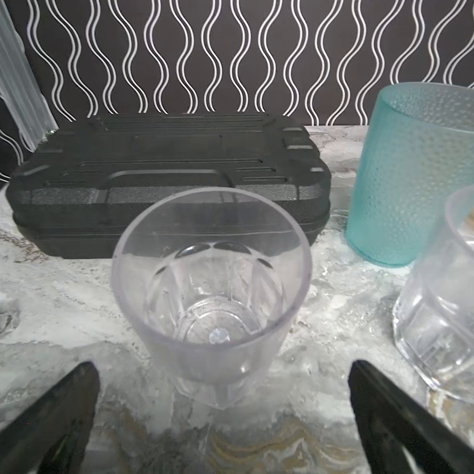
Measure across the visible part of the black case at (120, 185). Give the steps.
True span ≈ 23.3 cm
Opposite edges: (6, 193), (329, 171)
Span in pixels = √((329 − 6)² + (193 − 171)²) = 324 px
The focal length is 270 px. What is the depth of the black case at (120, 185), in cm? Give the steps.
Distance = focal length × true span ÷ span in pixels = 270 × 23.3 ÷ 324 = 19.4 cm
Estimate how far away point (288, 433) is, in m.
0.14
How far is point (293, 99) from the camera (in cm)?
43.4
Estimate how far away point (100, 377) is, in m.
0.16
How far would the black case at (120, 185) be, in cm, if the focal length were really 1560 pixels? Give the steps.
Distance = focal length × true span ÷ span in pixels = 1560 × 23.3 ÷ 324 = 112.2 cm
